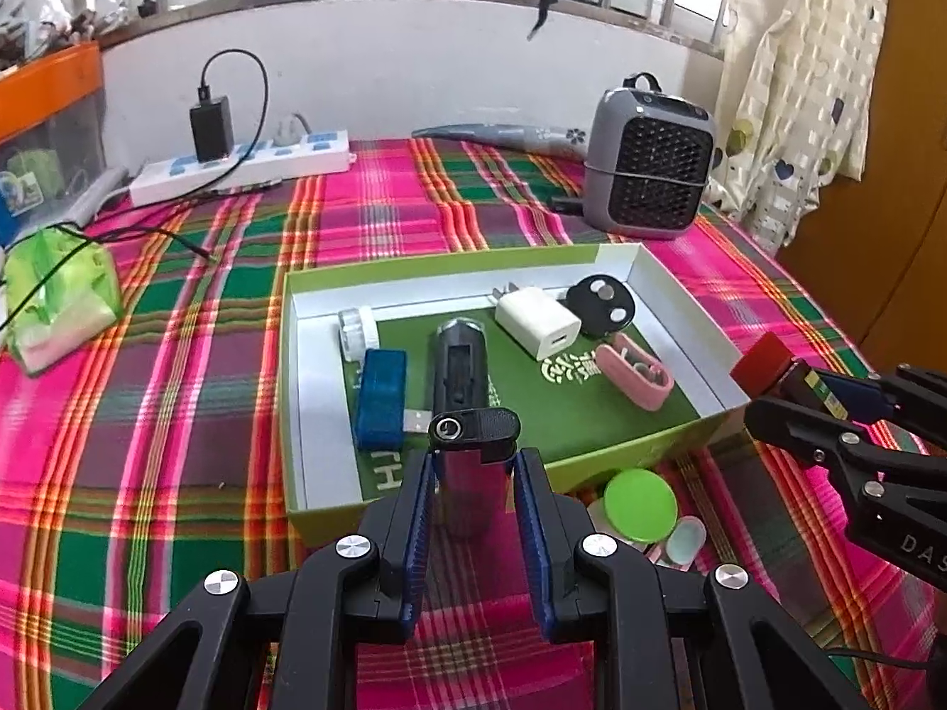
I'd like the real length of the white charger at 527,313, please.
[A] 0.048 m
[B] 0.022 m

[A]

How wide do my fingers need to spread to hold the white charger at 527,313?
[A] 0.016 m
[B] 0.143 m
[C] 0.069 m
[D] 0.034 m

[D]

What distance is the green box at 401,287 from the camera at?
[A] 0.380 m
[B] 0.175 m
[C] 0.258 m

[C]

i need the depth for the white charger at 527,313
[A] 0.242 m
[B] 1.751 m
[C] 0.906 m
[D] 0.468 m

[A]

